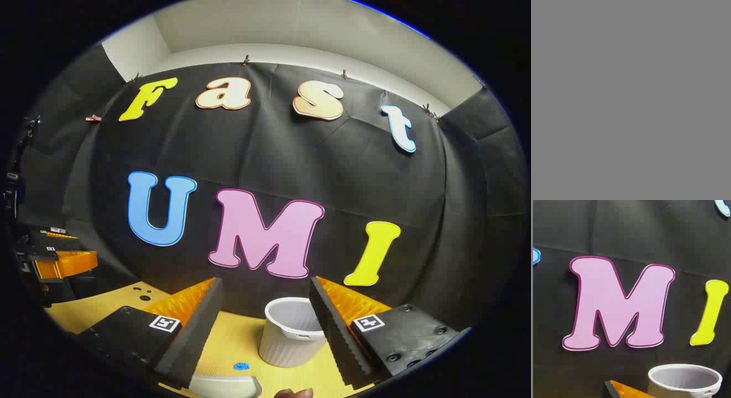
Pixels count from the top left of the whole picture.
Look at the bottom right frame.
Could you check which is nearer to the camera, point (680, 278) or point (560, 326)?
point (560, 326)

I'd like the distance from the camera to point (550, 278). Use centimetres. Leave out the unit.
50.2

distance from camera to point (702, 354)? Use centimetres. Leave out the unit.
86.6

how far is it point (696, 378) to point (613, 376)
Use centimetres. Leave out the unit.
29.7

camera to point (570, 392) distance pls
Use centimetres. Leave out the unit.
61.1

